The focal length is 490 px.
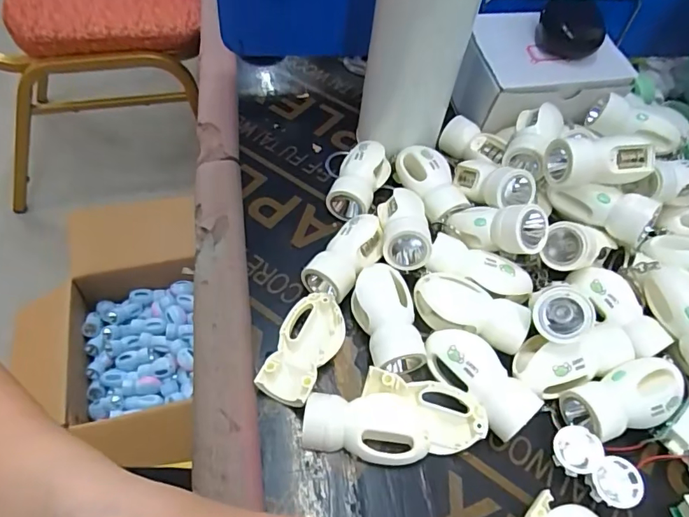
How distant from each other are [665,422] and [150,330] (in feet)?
2.835

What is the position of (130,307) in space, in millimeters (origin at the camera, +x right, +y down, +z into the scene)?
(-424, 96, 962)

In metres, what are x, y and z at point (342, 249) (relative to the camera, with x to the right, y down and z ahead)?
(-0.001, -0.005, 0.299)

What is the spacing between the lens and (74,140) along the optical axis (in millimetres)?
1407

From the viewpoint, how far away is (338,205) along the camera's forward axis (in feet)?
1.112

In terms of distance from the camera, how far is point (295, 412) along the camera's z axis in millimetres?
264

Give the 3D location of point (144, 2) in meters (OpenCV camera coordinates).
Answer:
(-0.417, -0.533, 1.012)

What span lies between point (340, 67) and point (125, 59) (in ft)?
2.257

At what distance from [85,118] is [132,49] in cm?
48.7

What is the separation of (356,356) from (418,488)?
0.078 meters

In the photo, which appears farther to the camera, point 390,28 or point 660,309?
point 390,28

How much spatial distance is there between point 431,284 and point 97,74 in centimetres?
95.1

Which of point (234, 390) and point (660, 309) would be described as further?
point (660, 309)

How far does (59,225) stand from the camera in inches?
49.15

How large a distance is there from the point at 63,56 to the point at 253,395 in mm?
951

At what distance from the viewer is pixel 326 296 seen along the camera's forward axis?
291mm

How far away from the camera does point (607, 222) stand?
31.0 cm

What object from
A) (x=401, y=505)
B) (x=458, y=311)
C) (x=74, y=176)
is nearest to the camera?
(x=401, y=505)

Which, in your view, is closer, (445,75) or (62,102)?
(445,75)

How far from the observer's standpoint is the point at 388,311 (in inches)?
10.94

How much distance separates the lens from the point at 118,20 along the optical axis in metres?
0.929

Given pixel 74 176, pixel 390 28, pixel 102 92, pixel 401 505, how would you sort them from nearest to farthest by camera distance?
pixel 401 505 → pixel 390 28 → pixel 102 92 → pixel 74 176

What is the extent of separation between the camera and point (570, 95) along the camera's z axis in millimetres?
372
